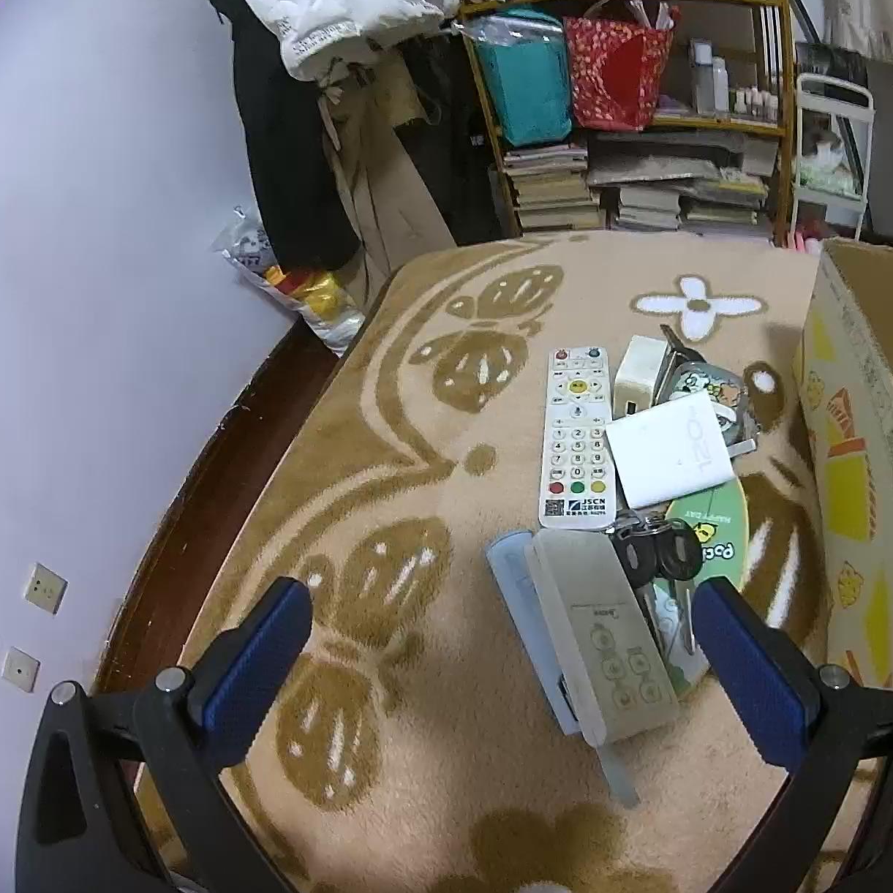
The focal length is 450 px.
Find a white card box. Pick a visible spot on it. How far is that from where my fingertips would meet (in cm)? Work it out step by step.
Where the fingertips would meet: at (500, 567), depth ~ 13.1 cm
White card box: at (673, 451), depth ~ 23.0 cm
Ahead = object depth - fingertip depth = 23.0 - 13.1 = 9.9 cm
Right of the fingertips ~ 9.2 cm
Down from the fingertips ~ -3.4 cm
Distance = sqrt(ahead**2 + right**2 + down**2) = sqrt(9.9**2 + 9.2**2 + (-3.4)**2) = 13.9 cm
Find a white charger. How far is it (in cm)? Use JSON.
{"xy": [641, 374], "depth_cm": 25.4}
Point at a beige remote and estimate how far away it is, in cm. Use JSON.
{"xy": [608, 635], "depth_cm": 18.7}
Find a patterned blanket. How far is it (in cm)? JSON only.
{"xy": [436, 705], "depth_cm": 20.9}
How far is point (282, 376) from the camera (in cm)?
113.7
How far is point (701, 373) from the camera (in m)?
0.270
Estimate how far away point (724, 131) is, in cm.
74.8
